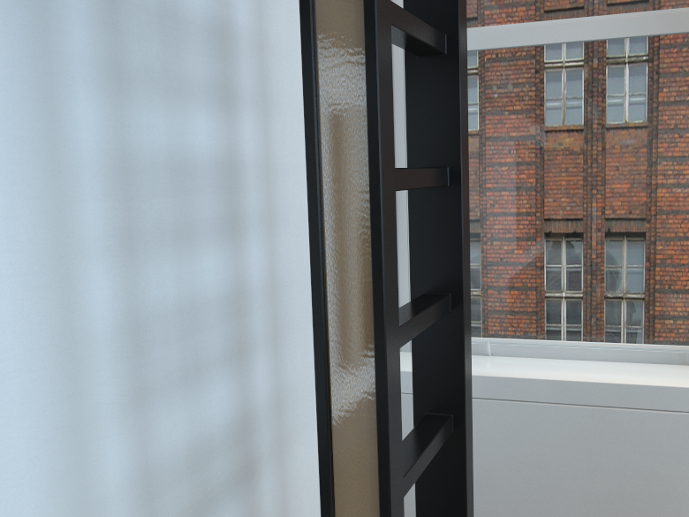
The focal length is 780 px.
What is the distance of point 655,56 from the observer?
260 centimetres

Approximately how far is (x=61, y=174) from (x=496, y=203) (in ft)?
6.07

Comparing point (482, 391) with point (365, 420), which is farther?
point (482, 391)

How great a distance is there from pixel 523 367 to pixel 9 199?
1.92 m

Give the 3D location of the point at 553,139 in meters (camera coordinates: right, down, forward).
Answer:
(0.73, -0.42, 2.75)

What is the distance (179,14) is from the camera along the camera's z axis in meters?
1.62

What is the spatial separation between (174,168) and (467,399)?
2.60ft

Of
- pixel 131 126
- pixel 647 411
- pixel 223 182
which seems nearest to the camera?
pixel 131 126

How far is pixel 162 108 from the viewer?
5.12 ft

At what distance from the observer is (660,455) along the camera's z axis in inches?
94.9

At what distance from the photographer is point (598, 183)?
271 centimetres

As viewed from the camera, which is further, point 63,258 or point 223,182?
point 223,182

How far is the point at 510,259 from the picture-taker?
2.85 metres

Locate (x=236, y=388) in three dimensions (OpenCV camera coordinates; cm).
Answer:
(-25, 30, 184)

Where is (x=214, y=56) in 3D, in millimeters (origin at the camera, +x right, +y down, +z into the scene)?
(-285, -443, 1742)

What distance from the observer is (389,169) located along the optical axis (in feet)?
3.87

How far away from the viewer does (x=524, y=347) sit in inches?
112

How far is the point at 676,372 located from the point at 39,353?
2040mm

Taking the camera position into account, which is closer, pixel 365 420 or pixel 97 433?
pixel 365 420

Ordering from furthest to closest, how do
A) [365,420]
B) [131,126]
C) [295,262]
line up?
[295,262] > [131,126] > [365,420]

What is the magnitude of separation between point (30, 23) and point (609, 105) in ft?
6.56

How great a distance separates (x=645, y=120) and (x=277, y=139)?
134cm

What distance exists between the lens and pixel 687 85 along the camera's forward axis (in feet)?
8.43
